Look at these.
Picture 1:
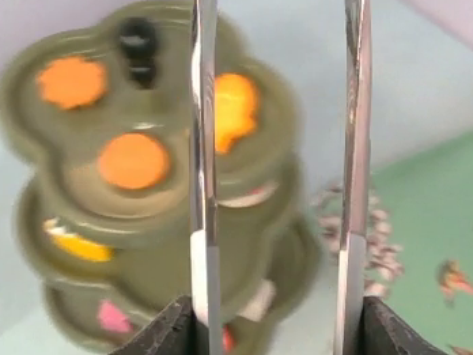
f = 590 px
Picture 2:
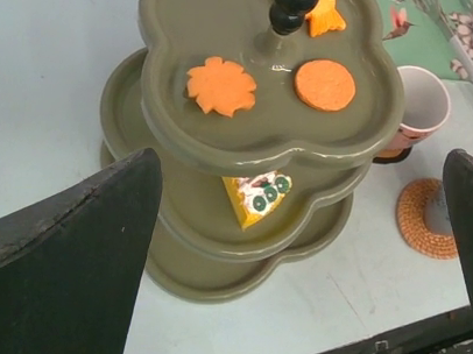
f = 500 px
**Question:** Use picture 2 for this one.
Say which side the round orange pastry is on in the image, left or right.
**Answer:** right

